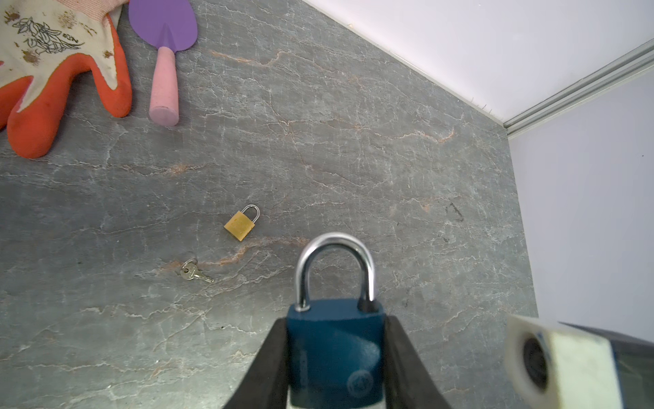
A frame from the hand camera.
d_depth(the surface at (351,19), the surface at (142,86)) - 18.7 cm
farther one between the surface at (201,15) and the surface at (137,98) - the surface at (201,15)
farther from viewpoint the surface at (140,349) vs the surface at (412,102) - the surface at (412,102)
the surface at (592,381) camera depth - 8.1 cm
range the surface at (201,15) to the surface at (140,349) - 39.2 cm
